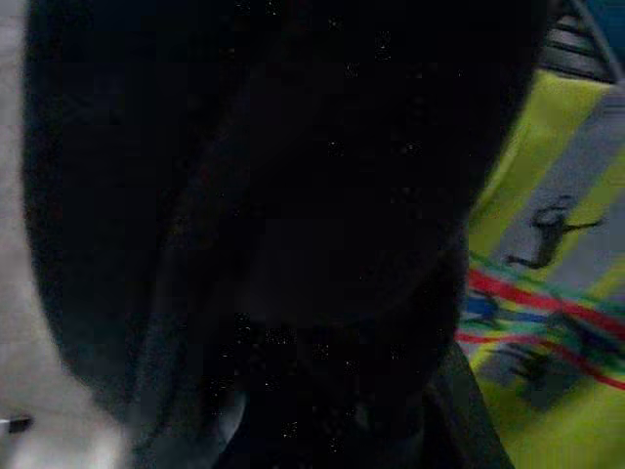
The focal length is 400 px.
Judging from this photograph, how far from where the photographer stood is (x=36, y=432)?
0.61 m

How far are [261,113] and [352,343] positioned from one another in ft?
0.12

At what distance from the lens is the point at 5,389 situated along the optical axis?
0.64 meters

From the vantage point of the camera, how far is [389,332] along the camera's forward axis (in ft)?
0.20

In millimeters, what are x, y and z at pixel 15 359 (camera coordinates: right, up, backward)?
(-502, -218, -662)

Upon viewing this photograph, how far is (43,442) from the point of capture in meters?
0.61

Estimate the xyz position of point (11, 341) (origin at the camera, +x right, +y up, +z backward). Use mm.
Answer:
(-520, -192, -676)

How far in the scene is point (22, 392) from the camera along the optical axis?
2.091 feet

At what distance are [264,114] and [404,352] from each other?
4.1 centimetres

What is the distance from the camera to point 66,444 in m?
0.61

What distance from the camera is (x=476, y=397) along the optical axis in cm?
6.3

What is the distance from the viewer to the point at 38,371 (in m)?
0.66

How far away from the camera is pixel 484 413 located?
0.06 meters

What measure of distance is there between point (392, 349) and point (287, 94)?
0.04 m

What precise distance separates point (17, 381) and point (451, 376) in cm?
80.4

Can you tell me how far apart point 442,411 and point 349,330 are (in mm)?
18

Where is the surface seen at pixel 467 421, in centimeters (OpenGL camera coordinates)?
(2.3, -2.9, -5.9)
